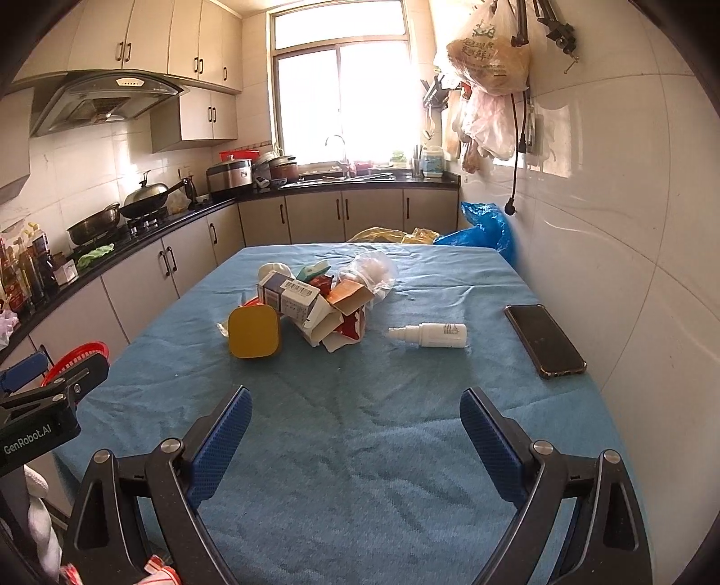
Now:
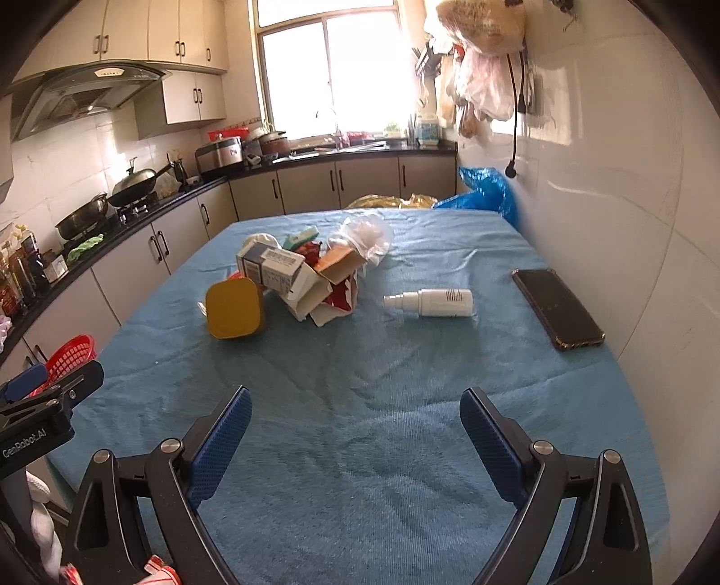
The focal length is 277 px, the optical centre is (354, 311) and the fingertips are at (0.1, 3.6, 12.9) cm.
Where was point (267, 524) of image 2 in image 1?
[284, 519]
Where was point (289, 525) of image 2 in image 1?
[304, 520]
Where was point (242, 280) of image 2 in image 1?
[262, 307]
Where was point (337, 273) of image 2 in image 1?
[348, 306]
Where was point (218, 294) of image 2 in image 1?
[238, 318]
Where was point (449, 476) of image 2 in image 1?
[442, 481]
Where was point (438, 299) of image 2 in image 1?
[436, 332]
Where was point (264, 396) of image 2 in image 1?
[280, 411]
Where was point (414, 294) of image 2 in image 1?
[415, 327]
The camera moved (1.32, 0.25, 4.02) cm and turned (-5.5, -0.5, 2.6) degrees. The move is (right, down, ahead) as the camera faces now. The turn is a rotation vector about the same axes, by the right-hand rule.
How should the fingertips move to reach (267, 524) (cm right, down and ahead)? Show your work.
Same point in image 1: (284, 519)
Lens distortion: large, but it mostly cancels out here
Without the rotation = (284, 519) rotated by (5.5, 0.5, -2.6) degrees = (299, 482)
Parallax in y = 482 - 524 = -42 px
Pixels from centre = 482 - 311 = 171 px
Depth = (focal length * move down - pixels from centre * move ahead) / parallax = (277 * 0.25 - 171 * 4.02) / (-42) = (69.25 - 687.42) / (-42) = -618.17 / (-42) = 14.7 cm
Right of the camera: about -6.2 cm
Down from the camera: about 15.2 cm
From the fingertips = (right, down, depth) - fingertips = (-6.2, 15.2, 14.7) - (0.1, 3.6, 12.9) = (-6.3, 11.6, 1.8) cm
Is that point where the fingertips would close? no
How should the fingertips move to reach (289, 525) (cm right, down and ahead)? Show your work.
Same point in image 1: (304, 520)
Lens distortion: large, but it mostly cancels out here
Without the rotation = (304, 520) rotated by (5.5, 0.5, -2.6) degrees = (318, 483)
Parallax in y = 483 - 525 = -42 px
Pixels from centre = 483 - 311 = 172 px
Depth = (focal length * move down - pixels from centre * move ahead) / parallax = (277 * 0.25 - 172 * 4.02) / (-42) = (69.25 - 691.44) / (-42) = -622.19 / (-42) = 14.8 cm
Right of the camera: about -4.6 cm
Down from the camera: about 15.1 cm
From the fingertips = (right, down, depth) - fingertips = (-4.6, 15.1, 14.8) - (0.1, 3.6, 12.9) = (-4.7, 11.5, 1.9) cm
Is that point where the fingertips would close? no
